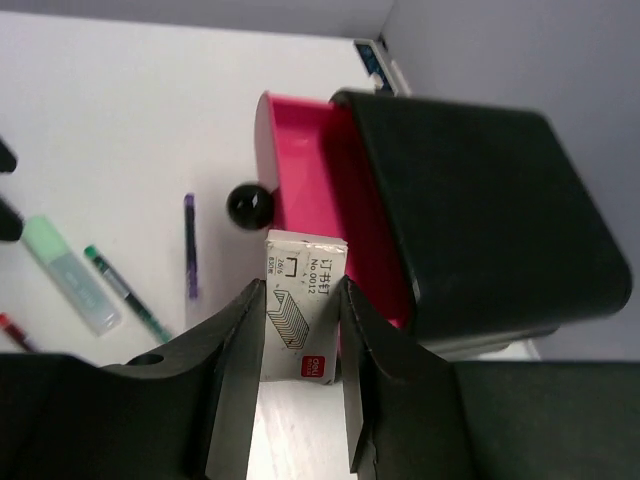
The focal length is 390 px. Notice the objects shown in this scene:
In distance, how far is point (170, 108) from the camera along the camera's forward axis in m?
0.446

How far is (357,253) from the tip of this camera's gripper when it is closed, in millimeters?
126

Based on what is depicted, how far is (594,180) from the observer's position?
1.251 ft

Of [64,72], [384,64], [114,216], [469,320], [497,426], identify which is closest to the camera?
[497,426]

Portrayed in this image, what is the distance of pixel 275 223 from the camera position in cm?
23.4

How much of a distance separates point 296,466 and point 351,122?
277 millimetres

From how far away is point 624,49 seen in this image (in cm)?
34.3

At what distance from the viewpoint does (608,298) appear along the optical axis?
268 mm

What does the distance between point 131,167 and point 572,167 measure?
0.405 metres

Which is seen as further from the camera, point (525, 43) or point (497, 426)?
point (525, 43)

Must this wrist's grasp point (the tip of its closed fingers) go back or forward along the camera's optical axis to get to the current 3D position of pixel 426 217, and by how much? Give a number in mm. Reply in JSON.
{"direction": "forward", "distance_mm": 88}

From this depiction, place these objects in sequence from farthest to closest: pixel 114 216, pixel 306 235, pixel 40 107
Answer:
pixel 40 107, pixel 114 216, pixel 306 235

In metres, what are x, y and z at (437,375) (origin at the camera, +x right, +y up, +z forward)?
(0.011, -0.012, 0.035)

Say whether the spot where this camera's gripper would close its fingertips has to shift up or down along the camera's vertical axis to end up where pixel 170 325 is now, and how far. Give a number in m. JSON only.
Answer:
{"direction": "down", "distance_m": 0.053}

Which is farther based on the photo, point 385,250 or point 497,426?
point 385,250

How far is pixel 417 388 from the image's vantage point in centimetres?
4.0

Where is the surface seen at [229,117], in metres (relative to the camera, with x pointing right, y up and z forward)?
(-0.109, 0.153, 0.467)

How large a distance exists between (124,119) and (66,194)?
0.356 feet

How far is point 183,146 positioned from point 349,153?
0.728ft

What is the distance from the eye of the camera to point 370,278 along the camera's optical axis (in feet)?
0.842

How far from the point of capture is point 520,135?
12.23 inches

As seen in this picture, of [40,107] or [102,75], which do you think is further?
[102,75]

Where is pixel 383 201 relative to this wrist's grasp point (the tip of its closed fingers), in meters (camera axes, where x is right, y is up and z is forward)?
(0.044, 0.043, 0.086)

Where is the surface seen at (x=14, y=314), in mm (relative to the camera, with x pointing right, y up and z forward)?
(-243, -54, 308)

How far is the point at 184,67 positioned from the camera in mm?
480

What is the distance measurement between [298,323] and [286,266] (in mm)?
20

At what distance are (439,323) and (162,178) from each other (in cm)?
31.2
